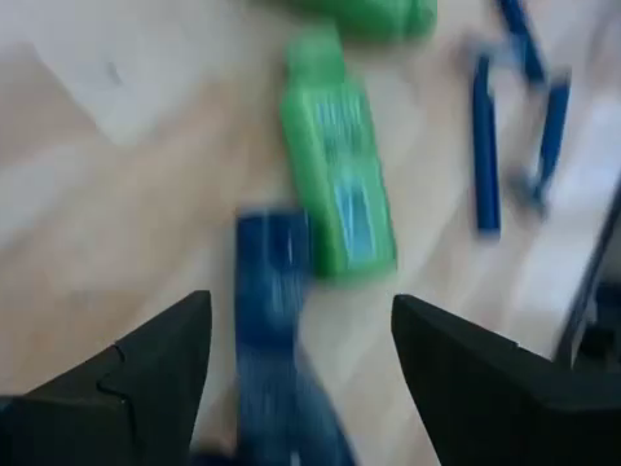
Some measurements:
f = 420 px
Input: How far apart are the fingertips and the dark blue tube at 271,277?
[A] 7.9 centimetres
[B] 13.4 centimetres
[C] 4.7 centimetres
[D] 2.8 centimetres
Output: D
